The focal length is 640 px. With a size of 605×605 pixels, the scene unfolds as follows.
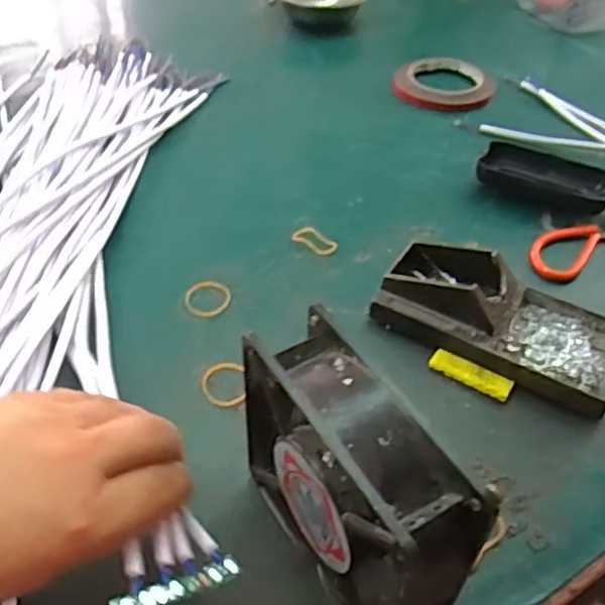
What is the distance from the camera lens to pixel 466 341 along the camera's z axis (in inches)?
16.25

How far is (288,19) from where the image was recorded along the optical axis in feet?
2.77

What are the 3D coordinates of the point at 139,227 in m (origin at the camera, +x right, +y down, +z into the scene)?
(-0.129, -0.059, 0.505)

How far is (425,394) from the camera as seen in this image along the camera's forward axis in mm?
394

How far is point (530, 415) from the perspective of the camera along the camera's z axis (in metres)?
0.39

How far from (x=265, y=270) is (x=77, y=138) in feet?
0.78

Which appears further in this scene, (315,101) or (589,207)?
(315,101)

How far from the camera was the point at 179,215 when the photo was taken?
20.54 inches

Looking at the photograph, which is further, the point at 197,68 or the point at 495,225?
the point at 197,68

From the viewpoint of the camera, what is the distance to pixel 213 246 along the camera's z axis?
49.8cm

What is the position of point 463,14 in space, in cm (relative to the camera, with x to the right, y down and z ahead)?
(23.1, -41.3, 91.6)

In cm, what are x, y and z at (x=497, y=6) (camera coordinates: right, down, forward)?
(28.1, -42.6, 91.9)

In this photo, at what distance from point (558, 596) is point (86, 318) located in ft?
1.03

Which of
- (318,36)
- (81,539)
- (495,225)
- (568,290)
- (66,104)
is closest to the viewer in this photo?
(81,539)

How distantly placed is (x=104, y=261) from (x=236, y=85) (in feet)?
1.04

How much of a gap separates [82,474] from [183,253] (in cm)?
26.6

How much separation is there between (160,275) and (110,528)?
0.821 ft

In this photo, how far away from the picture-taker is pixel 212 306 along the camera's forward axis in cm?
45.3

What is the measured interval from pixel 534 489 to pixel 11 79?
2.111 ft

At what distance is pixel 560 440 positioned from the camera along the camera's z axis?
382mm

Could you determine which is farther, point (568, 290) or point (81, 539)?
point (568, 290)

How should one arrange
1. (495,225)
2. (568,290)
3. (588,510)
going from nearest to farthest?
(588,510)
(568,290)
(495,225)

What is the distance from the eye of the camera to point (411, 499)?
0.23m
